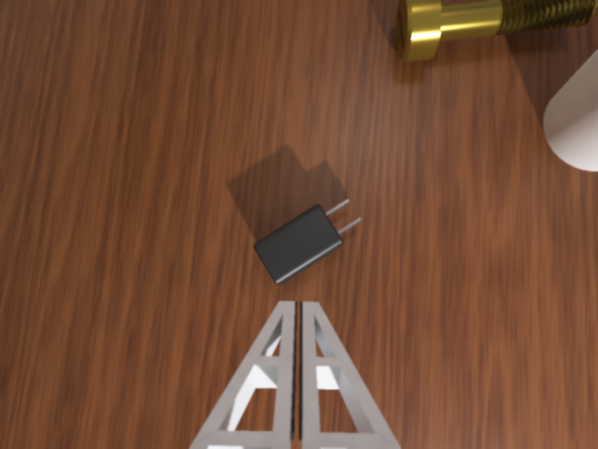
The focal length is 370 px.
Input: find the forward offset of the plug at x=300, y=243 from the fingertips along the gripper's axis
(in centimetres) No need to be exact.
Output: 9 centimetres
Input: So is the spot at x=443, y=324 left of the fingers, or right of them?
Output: right
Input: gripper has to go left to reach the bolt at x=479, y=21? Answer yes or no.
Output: no
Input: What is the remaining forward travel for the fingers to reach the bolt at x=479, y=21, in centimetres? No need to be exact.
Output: 14 centimetres
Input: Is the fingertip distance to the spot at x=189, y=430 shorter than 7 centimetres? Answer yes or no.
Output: no
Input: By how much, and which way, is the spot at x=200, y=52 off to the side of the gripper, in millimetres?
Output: left 68 millimetres
